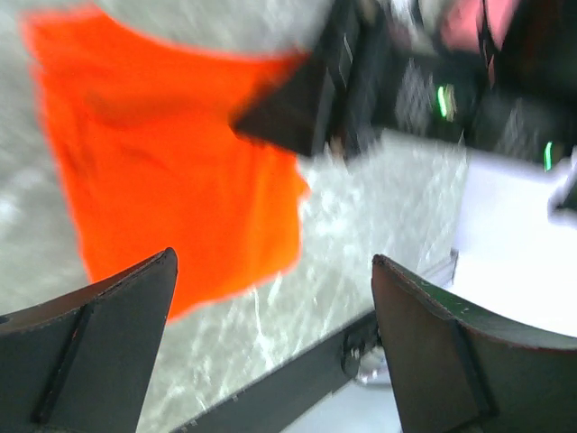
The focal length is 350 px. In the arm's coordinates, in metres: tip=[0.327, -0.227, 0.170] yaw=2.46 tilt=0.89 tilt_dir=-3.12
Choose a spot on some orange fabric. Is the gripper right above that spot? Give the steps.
Orange fabric: at (157, 171)
Where the gripper would land: (138, 190)
Error right in the picture ≈ 0.015 m
Error up in the picture ≈ 0.011 m
Picture right, in the arm's axes = (cos(yaw), sin(yaw)) = (cos(2.46), sin(2.46)) = (-0.777, 0.630)
Picture up, in the arm's axes = (-sin(yaw), cos(yaw)) = (-0.630, -0.777)
Move = error right * picture right + error up * picture up = 0.015 * (-0.777, 0.630) + 0.011 * (-0.630, -0.777) = (-0.019, 0.001) m
Goal = tip + move = (0.327, -0.227) + (-0.019, 0.001) = (0.308, -0.226) m
Length of the move = sqrt((-0.019)^2 + 0.001^2) = 0.019 m
Lined up (within 0.02 m)? 0.019 < 0.02, so yes
